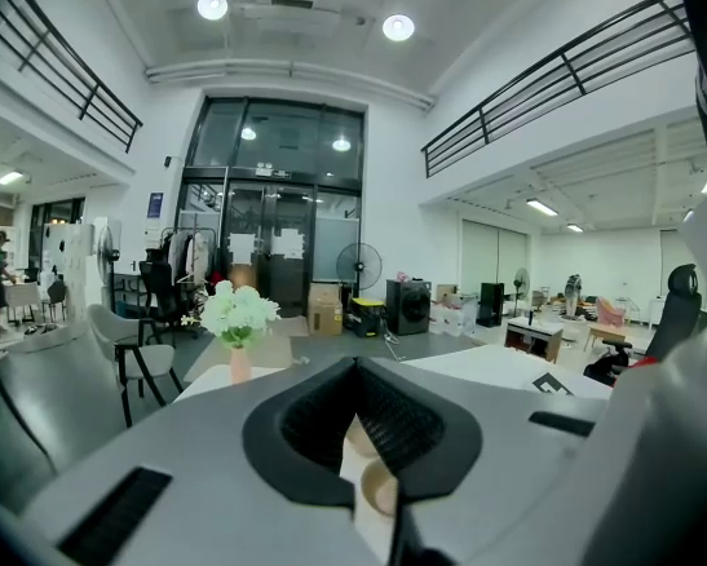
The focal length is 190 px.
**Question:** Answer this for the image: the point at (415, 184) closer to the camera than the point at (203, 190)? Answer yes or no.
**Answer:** No.

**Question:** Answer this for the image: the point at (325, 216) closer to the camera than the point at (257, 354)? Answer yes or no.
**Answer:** No.

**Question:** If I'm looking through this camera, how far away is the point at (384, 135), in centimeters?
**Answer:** 370

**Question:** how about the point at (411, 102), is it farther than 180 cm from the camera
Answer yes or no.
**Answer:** Yes.

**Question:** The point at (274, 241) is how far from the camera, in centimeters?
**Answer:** 362

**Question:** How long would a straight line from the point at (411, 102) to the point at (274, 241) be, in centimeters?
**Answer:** 466

